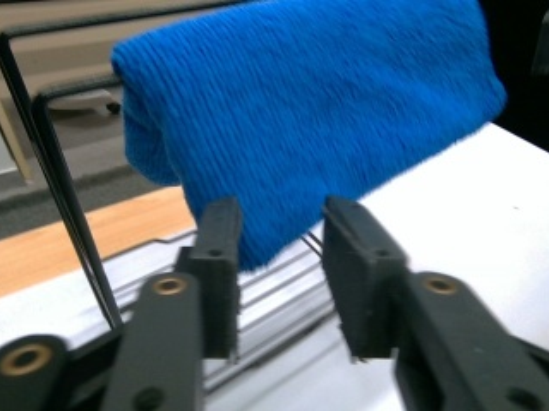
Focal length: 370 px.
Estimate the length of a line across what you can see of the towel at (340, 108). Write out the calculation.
Actual span ~ 15.9 cm
Edge pixels: (137, 168), (491, 65)
Span in pixels = sqrt((491 - 137)**2 + (168 - 65)**2) = 369 px
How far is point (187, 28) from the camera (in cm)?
12.8
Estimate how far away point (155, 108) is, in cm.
12.5
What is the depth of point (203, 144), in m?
0.128
